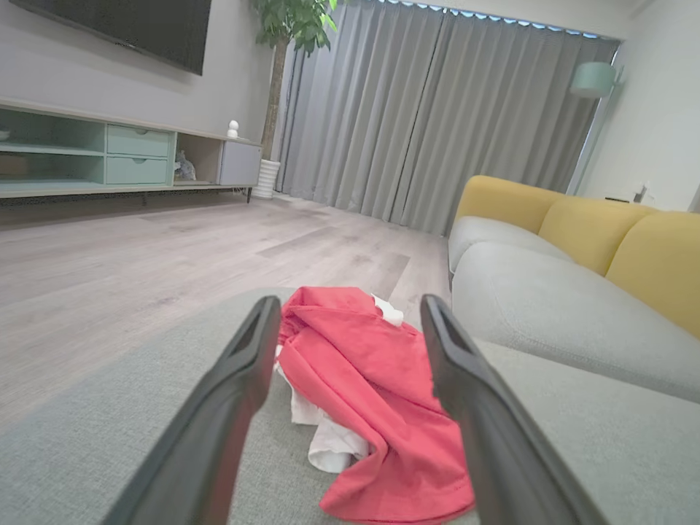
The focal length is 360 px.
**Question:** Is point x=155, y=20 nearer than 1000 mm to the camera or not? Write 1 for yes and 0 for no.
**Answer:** 0

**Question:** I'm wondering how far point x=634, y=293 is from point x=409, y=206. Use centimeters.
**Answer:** Straight line: 253.0 cm.

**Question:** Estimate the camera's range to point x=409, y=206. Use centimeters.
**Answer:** Estimated at 367.9 cm.

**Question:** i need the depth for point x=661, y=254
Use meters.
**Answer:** Its depth is about 1.204 m.

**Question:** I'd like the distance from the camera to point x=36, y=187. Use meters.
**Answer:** It's about 1.432 m away.

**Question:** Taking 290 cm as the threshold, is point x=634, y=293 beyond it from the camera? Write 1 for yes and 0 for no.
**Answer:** 0

